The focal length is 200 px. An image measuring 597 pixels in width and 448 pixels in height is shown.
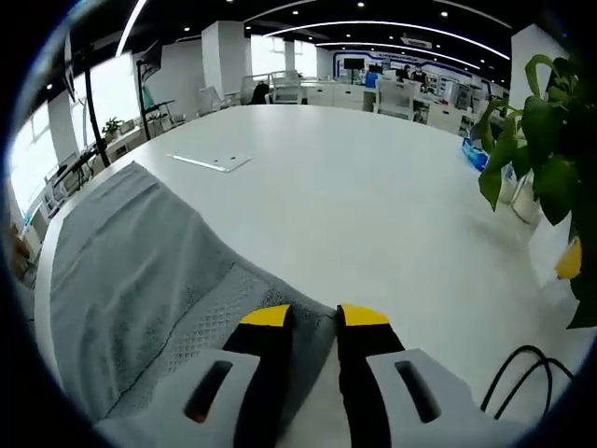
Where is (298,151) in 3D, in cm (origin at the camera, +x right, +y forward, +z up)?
(-1.8, 34.2, 12.1)

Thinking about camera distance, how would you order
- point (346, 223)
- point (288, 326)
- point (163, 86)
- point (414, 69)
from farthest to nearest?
point (414, 69)
point (163, 86)
point (346, 223)
point (288, 326)

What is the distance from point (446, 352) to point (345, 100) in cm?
260.6

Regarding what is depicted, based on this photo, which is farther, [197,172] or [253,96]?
[253,96]

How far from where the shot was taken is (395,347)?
63 millimetres

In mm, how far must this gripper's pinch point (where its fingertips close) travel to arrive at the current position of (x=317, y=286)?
18

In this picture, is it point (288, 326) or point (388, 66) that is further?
point (388, 66)

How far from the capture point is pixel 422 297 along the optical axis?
129 millimetres

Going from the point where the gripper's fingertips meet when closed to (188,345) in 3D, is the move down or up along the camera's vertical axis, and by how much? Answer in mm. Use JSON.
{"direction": "down", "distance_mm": 28}

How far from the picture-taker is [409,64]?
3.767 metres

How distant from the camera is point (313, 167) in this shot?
291 millimetres

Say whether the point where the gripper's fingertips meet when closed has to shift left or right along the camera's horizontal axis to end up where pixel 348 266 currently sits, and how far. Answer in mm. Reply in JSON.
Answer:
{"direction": "right", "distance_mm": 21}

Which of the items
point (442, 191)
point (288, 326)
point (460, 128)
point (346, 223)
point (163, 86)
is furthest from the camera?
point (163, 86)

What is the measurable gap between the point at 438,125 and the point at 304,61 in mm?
5638

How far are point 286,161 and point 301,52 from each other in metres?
7.076

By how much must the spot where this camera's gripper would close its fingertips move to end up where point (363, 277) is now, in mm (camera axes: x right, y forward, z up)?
(32, 20, 9)

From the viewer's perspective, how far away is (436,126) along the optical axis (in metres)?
1.735

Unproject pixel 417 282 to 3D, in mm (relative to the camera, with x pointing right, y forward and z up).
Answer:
(89, 140, -52)

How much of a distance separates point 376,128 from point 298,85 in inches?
95.97

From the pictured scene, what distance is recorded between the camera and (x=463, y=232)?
0.580ft

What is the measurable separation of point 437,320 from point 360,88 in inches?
99.58

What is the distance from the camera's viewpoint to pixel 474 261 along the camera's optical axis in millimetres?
146

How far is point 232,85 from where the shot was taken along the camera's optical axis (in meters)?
3.429

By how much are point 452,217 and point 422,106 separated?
2328mm

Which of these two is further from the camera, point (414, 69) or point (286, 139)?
point (414, 69)

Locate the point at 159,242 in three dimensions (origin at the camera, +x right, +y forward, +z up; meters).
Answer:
(-0.160, 0.167, -0.025)

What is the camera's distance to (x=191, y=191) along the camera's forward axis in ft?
0.841
